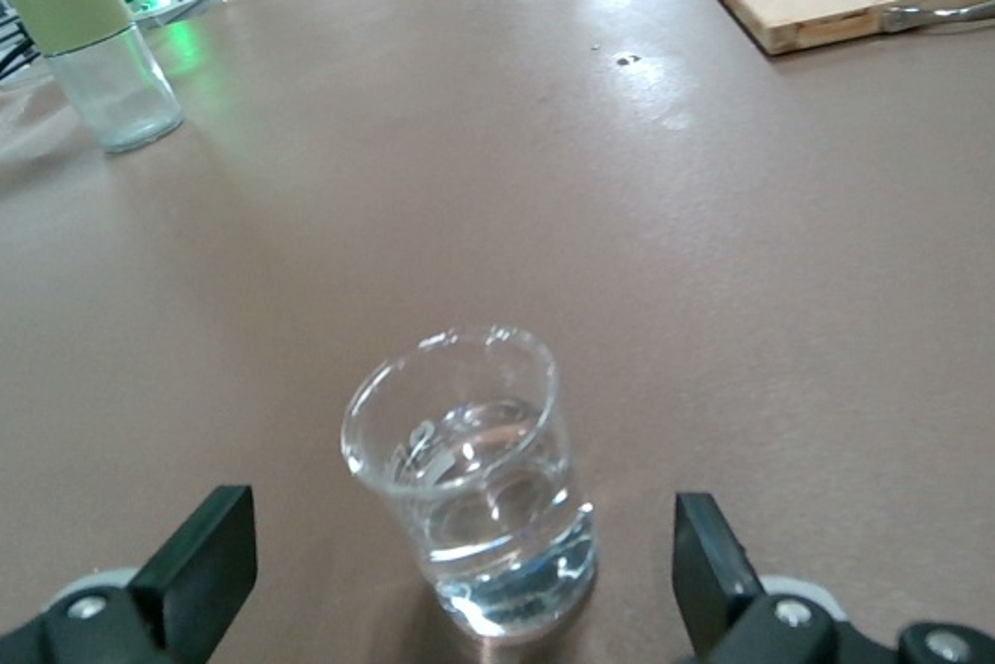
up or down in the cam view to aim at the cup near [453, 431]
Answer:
up
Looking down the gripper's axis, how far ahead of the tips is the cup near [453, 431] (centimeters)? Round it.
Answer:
2 cm
